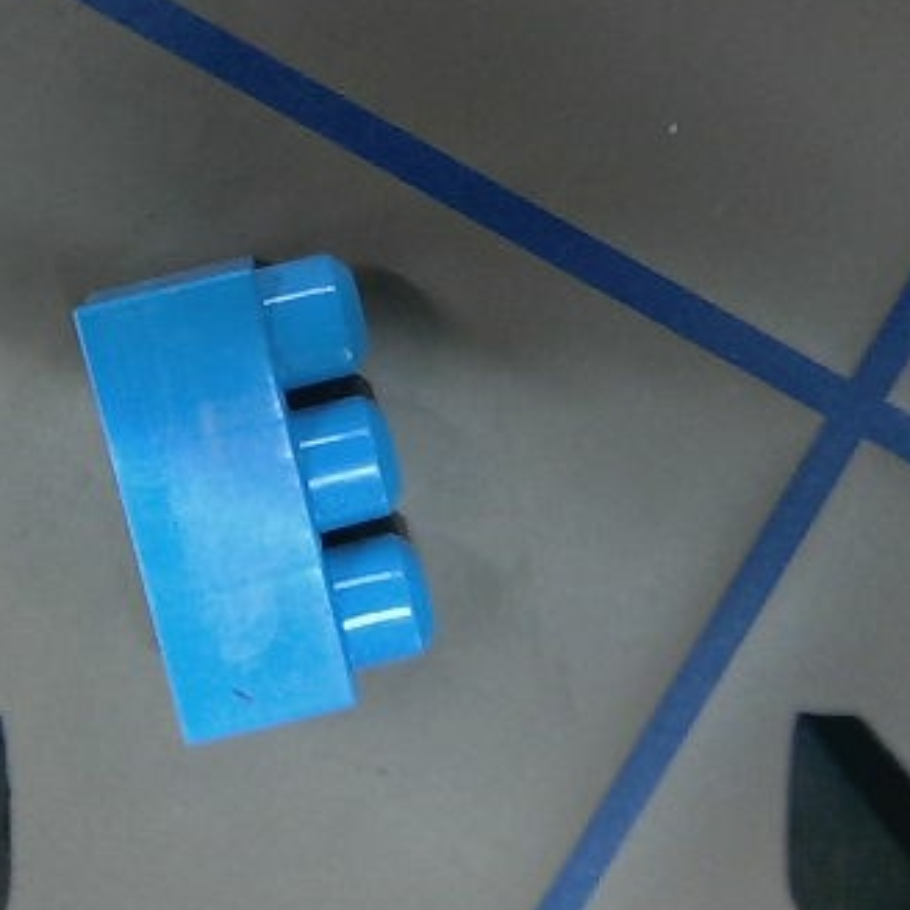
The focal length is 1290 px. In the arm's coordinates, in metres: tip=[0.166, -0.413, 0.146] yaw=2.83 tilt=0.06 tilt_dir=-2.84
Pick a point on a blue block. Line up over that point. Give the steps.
Blue block: at (234, 478)
Going straight down, the gripper lands at: (347, 519)
Offset right in the image ≈ -0.022 m
Offset up in the image ≈ 0.011 m
Image right, in the arm's axes = (cos(yaw), sin(yaw)) = (cos(2.83), sin(2.83)) = (-0.952, 0.307)
Image up, in the arm's axes = (-sin(yaw), cos(yaw)) = (-0.307, -0.952)
Move = offset right × image right + offset up × image up = -0.022 × (-0.952, 0.307) + 0.011 × (-0.307, -0.952) = (0.018, -0.017) m
Target = tip + move = (0.166, -0.413) + (0.018, -0.017) = (0.184, -0.430) m
Length of the move = √(0.018² + (-0.017)²) = 0.025 m
Lined up before moving (within 0.02 m)? 0.025 ≥ 0.02, so no
